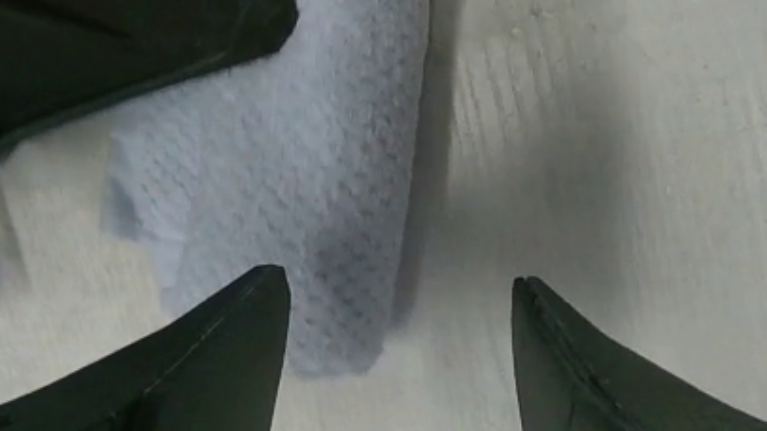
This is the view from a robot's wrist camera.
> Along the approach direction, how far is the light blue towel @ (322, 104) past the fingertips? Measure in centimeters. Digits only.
4.6
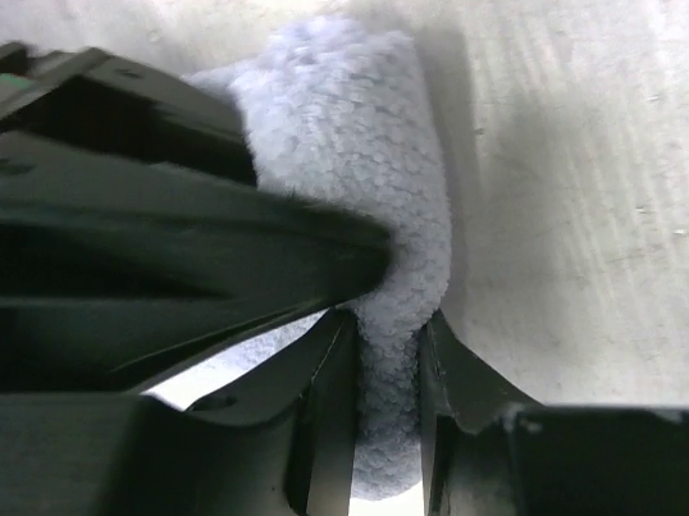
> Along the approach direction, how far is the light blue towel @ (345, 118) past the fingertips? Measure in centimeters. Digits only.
1.6
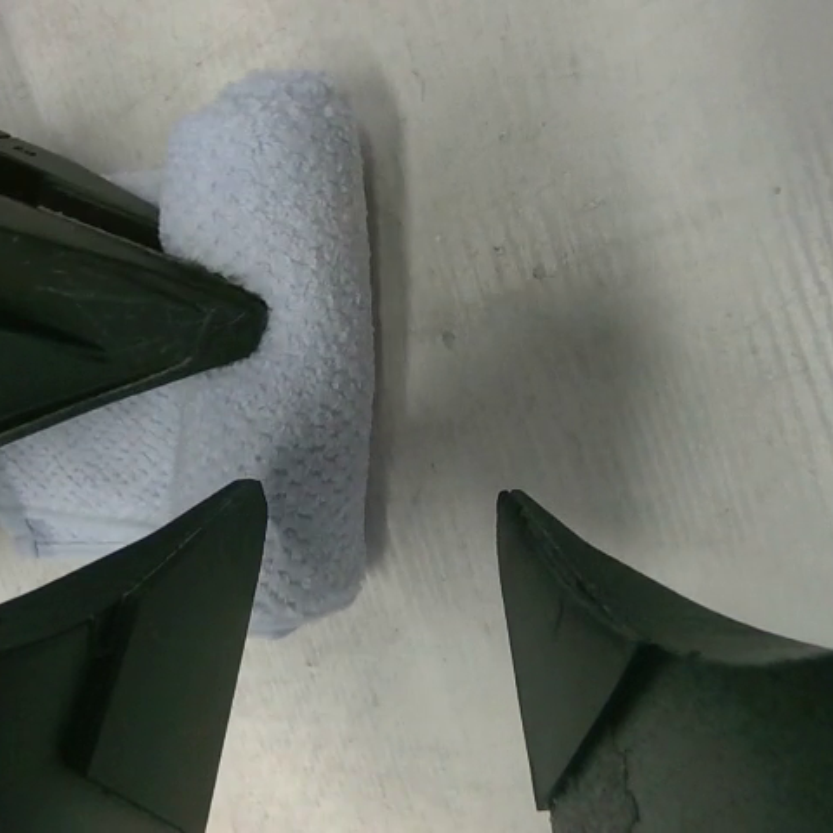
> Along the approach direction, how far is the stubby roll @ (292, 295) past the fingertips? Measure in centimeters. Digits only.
3.7
